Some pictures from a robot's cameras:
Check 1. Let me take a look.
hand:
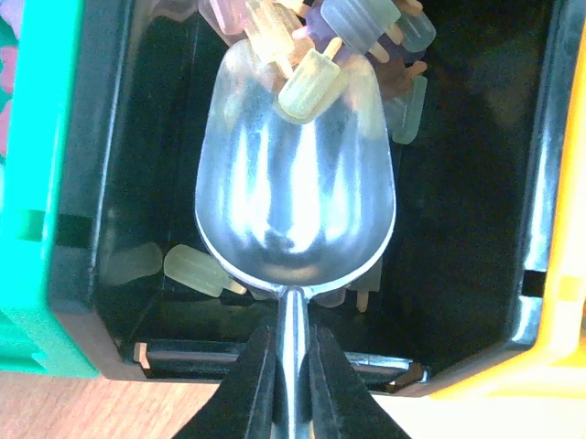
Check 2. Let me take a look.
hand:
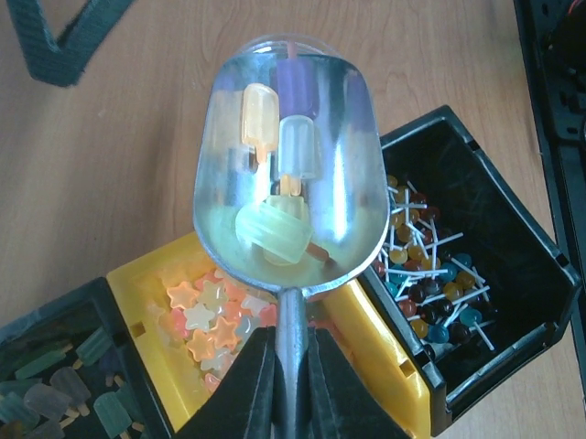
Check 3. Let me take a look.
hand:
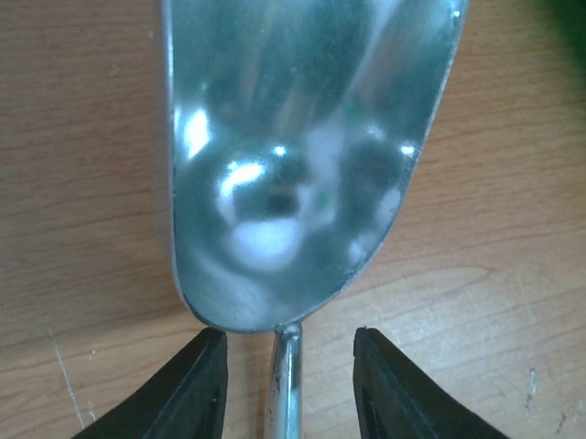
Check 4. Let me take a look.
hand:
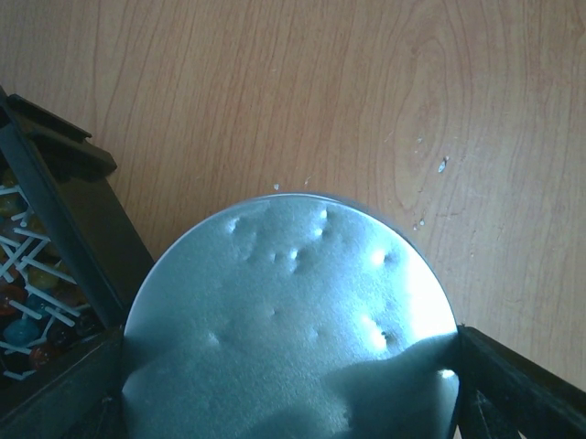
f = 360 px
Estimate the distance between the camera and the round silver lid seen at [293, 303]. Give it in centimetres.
8.4

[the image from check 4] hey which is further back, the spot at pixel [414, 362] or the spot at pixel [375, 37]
spot at pixel [375, 37]

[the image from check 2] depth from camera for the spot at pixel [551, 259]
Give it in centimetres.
21.7

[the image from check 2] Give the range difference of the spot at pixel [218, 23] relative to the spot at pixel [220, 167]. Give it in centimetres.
23.0

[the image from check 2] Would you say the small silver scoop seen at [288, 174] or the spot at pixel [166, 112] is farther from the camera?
spot at pixel [166, 112]

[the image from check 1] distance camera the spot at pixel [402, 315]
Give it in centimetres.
14.5

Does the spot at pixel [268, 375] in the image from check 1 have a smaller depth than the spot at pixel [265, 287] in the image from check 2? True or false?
True.

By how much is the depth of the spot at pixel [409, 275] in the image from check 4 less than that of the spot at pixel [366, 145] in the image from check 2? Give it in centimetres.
3.1

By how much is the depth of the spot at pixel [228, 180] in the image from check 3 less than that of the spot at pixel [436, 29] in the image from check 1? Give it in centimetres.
4.3

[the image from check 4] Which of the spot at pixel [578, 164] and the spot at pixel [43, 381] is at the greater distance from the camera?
spot at pixel [578, 164]

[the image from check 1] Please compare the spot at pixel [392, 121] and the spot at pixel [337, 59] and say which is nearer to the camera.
spot at pixel [337, 59]

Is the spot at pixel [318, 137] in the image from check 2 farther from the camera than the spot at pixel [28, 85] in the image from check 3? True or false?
True.

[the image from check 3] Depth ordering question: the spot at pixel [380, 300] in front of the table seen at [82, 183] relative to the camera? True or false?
False.

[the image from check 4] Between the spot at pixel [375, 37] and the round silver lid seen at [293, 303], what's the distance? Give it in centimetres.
18.4

